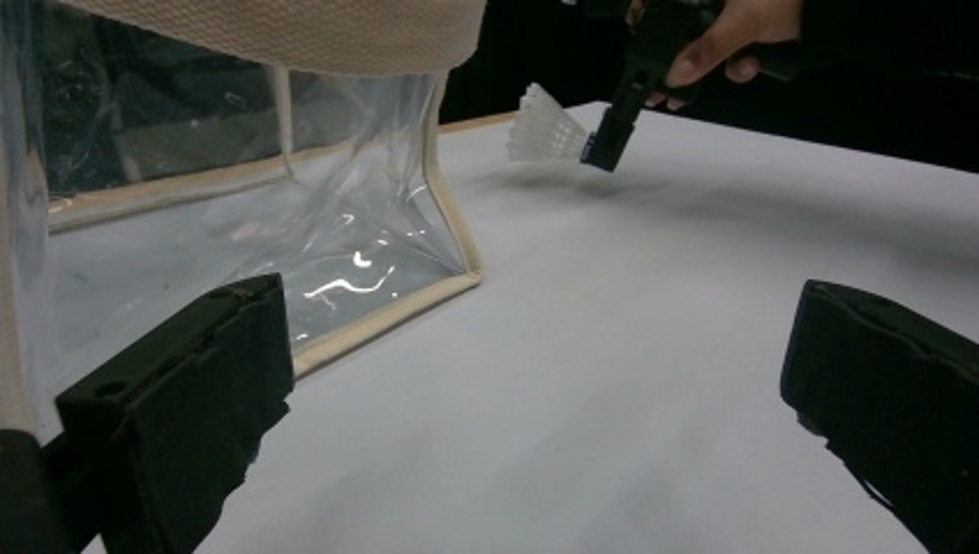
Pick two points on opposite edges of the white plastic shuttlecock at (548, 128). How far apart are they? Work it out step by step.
Physical size ≈ 5.7 cm
Edge pixels: (515, 118), (585, 140)
Apparent size = √((585 - 515)² + (140 - 118)²) = 73 px
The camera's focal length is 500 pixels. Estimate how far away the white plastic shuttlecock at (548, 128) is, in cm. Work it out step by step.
Distance = focal length · physical size / apparent size = 500 · 5.7 / 73 = 39.0 cm
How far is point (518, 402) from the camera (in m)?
0.20
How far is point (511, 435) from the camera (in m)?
0.19
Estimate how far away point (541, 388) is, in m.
0.21
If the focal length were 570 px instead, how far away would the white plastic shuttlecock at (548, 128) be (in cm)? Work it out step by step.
Distance = focal length · physical size / apparent size = 570 · 5.7 / 73 = 44.5 cm
